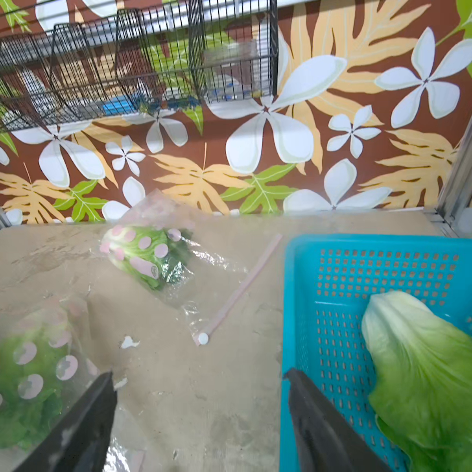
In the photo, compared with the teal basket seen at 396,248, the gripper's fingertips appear lower.
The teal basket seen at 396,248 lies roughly 37.8 cm from the fingertips.
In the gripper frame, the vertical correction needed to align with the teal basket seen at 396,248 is 8.8 cm down.
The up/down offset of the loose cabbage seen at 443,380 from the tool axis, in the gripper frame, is 13.0 cm down.
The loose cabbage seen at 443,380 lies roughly 27.5 cm from the fingertips.
